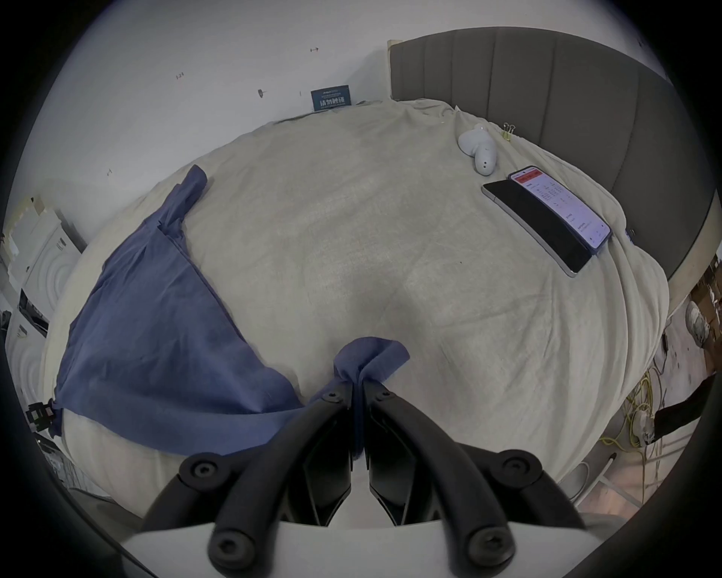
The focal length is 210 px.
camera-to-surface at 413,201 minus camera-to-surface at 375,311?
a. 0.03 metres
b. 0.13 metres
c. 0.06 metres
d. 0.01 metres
c. 0.06 metres
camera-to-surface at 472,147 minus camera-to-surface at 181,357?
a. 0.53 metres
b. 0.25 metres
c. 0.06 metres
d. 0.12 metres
d. 0.12 metres
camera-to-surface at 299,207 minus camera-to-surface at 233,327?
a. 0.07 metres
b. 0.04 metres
a. 0.07 metres
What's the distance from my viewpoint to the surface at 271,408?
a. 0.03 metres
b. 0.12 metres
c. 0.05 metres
b. 0.12 metres
